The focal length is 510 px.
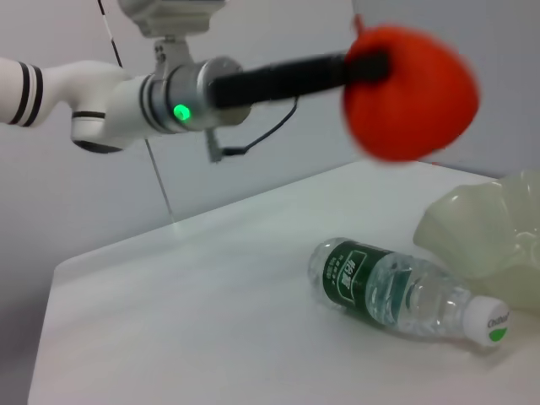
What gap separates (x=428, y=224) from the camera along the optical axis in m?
0.50

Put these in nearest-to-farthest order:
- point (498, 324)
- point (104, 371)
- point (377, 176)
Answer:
point (498, 324) → point (104, 371) → point (377, 176)

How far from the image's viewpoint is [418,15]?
0.74 meters

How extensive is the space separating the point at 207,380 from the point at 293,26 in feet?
2.07

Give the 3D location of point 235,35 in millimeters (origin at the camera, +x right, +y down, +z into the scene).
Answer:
(-66, -276, 844)

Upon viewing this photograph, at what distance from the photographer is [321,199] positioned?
2.674ft

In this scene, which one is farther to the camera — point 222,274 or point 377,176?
point 377,176

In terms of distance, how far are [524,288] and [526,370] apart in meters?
0.07

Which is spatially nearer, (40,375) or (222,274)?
(40,375)

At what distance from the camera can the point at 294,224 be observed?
0.74 metres

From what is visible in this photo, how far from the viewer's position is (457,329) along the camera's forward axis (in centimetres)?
37.8

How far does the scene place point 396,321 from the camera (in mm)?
400

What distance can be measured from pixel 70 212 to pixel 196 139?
0.23 m

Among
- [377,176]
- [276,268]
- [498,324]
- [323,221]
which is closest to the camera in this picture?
[498,324]

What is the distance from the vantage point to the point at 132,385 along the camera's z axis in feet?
1.50

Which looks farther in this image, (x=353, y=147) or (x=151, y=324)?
(x=353, y=147)

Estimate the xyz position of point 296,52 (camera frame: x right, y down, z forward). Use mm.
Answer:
(36, -260, 884)

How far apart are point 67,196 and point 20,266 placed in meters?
0.13

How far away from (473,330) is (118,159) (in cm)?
63.9

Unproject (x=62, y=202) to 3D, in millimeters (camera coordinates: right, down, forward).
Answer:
(-342, -2, 824)

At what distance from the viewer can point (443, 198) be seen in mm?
514

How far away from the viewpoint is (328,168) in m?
0.96

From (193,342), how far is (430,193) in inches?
15.74
